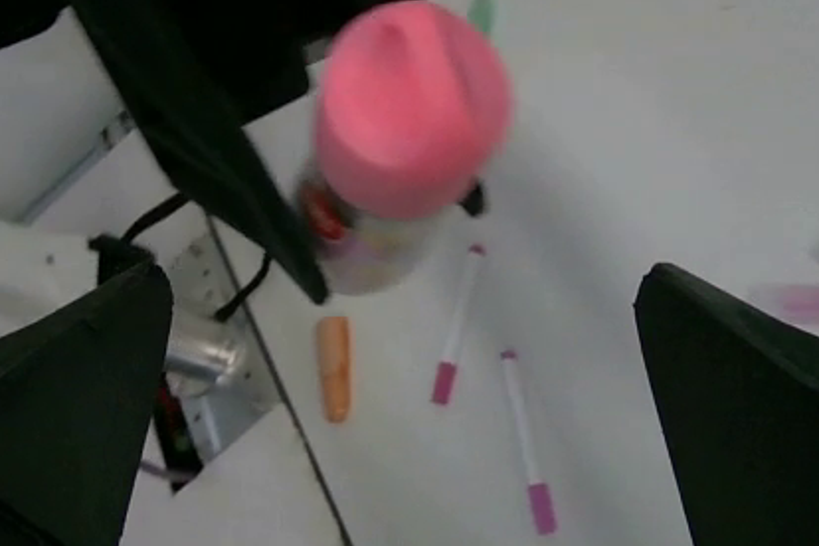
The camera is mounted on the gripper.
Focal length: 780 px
The width across the pink cap at (414, 107) works out to 1.6 inches.
The pink cap at (414, 107) is at a depth of 6.3 inches.
